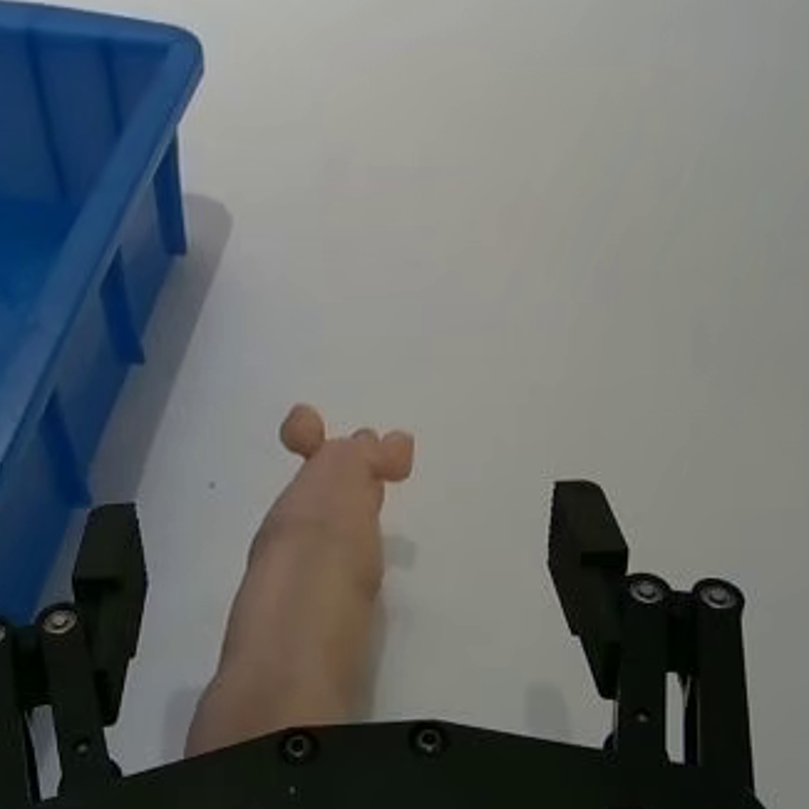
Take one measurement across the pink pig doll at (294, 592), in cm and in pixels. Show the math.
True size ~ 3.0 cm
Opposite edges: (243, 577), (381, 619)
Size in the image = sqrt((381 - 243)**2 + (619 - 577)**2) = 144 px
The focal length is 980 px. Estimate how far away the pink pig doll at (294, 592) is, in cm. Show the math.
Depth = focal length * true size / size in the image = 980 * 3.0 / 144 = 20.4 cm
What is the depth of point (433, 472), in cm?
26.8
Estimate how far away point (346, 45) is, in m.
0.411
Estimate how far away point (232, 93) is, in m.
0.387
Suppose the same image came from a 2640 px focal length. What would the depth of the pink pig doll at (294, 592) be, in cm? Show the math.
Depth = focal length * true size / size in the image = 2640 * 3.0 / 144 = 55.0 cm
